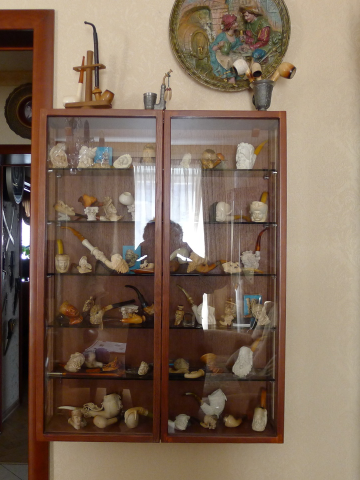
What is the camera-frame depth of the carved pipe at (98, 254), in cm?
121.5
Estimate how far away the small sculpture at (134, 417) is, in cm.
120.0
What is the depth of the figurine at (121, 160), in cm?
113.5
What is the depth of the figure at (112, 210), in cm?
113.5
